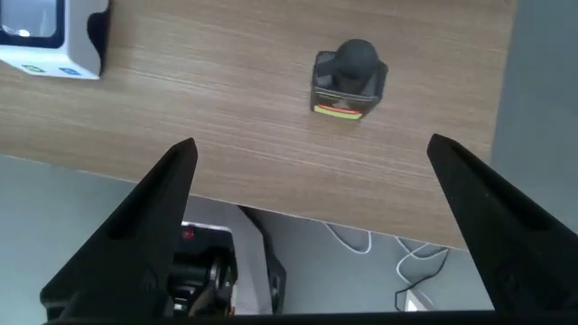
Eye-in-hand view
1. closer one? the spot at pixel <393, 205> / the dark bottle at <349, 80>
dark bottle at <349, 80>
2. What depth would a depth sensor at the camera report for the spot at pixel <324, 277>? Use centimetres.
107
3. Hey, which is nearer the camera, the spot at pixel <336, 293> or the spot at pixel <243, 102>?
spot at pixel <243, 102>
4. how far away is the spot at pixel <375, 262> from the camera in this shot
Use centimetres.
107
